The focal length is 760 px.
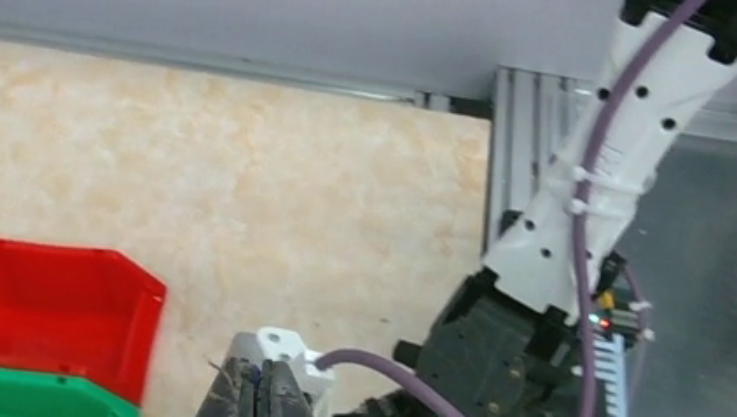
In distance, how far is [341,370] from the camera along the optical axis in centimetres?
68.1

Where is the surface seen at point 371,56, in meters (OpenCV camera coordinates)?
(-0.001, -0.180, 0.936)

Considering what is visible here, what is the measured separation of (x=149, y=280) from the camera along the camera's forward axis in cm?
65.0

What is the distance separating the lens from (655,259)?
2.632ft

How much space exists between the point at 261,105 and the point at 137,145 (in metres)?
0.149

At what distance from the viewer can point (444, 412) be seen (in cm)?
39.8

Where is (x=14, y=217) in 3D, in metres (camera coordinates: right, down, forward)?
(-0.361, 0.007, 0.730)

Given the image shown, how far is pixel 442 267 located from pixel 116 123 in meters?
0.389

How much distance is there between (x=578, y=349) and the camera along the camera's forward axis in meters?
0.487

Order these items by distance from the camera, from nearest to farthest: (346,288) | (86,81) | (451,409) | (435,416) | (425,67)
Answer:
1. (451,409)
2. (435,416)
3. (346,288)
4. (86,81)
5. (425,67)

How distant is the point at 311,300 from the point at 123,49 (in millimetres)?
424

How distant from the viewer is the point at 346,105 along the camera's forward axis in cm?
88.1

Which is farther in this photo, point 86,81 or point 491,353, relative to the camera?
point 86,81

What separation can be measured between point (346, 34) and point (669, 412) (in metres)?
0.532

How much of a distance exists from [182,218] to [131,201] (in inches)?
2.28

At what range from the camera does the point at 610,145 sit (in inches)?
16.81

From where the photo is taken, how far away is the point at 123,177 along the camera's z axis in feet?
2.551

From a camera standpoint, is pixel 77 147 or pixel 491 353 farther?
pixel 77 147

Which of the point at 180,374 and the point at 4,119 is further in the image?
the point at 4,119

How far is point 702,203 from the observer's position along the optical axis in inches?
33.75

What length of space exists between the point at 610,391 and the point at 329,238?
11.67 inches

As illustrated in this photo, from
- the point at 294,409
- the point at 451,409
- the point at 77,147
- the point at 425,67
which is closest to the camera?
the point at 294,409

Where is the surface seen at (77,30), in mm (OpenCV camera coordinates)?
(-371, -228, 940)
